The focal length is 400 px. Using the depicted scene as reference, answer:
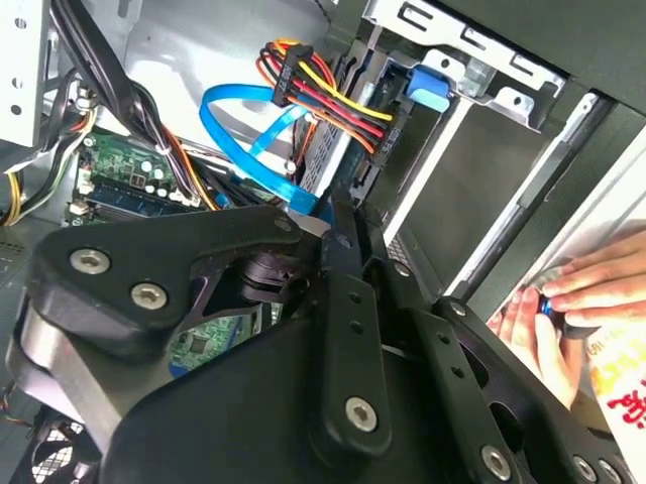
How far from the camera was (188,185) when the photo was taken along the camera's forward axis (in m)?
0.269

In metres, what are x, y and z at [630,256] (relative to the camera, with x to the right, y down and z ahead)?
(0.283, 0.015, 0.362)

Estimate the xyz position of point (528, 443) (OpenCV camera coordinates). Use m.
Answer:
(0.046, 0.045, 0.088)

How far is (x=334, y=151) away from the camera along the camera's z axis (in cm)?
18.0

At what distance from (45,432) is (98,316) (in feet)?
1.169

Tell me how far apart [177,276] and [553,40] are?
0.485 ft

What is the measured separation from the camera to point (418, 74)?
15.7 cm

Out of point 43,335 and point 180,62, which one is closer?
point 43,335

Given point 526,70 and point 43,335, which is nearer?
point 43,335

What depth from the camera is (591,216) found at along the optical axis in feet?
1.286

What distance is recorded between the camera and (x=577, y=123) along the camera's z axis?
16.1 cm

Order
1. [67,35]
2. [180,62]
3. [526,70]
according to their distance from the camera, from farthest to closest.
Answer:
[180,62] > [67,35] > [526,70]

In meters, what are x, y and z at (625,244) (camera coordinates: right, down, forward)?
(0.288, 0.004, 0.374)

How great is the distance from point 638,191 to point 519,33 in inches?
13.45

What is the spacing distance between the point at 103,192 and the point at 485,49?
273mm

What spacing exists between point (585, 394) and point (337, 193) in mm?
674

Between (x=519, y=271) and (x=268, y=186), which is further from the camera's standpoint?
(x=519, y=271)

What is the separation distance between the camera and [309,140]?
24.8 cm

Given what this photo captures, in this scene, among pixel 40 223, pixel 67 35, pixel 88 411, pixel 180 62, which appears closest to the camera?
pixel 88 411

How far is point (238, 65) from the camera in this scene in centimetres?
29.2

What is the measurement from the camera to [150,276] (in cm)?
7.3

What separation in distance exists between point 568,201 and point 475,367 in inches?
4.17

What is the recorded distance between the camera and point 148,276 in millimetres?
73
